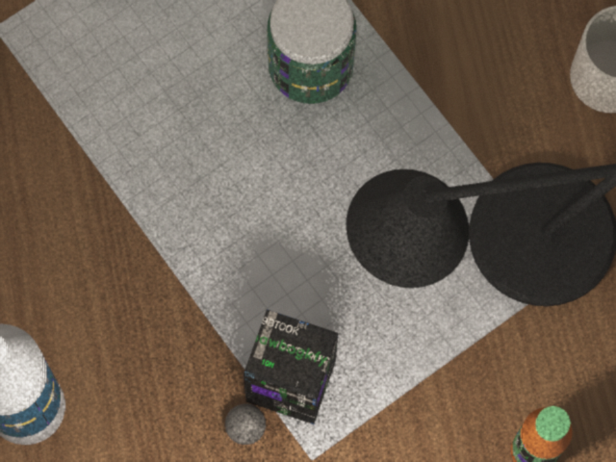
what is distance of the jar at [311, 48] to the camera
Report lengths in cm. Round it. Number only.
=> 188
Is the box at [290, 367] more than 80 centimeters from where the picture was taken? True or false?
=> True.
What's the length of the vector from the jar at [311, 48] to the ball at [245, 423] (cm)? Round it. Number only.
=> 37
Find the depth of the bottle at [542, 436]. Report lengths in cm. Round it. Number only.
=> 176
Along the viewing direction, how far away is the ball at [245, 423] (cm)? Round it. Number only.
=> 186
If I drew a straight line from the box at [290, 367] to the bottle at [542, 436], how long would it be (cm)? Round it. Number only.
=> 24
